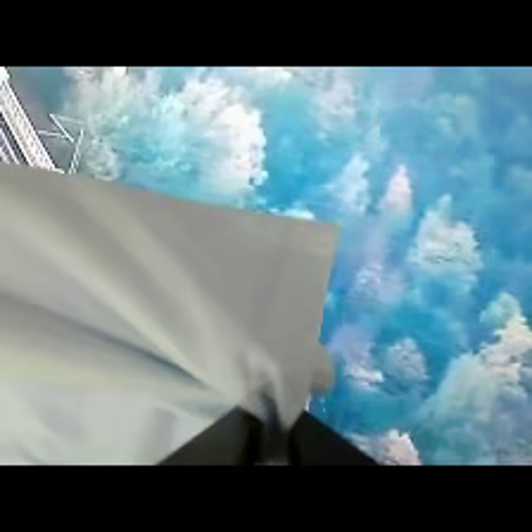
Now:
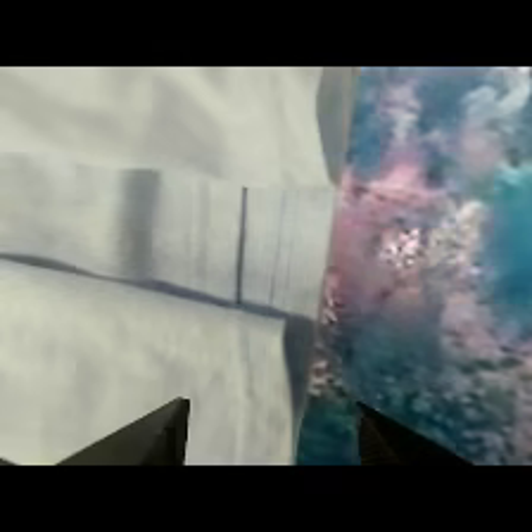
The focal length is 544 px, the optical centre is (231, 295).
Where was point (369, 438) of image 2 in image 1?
on the gripper
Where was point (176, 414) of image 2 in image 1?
on the gripper
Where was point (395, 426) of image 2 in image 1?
on the gripper
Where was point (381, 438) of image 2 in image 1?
on the gripper
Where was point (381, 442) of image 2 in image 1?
on the gripper
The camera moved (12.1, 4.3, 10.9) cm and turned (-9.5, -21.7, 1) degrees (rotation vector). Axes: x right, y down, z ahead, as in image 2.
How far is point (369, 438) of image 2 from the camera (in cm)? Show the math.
Match in image 1: it moves with the camera, so can't triangulate
Depth by eye ~ 14.6 cm
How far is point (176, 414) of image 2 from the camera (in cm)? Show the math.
Match in image 1: it moves with the camera, so can't triangulate
Depth by eye ~ 15.0 cm
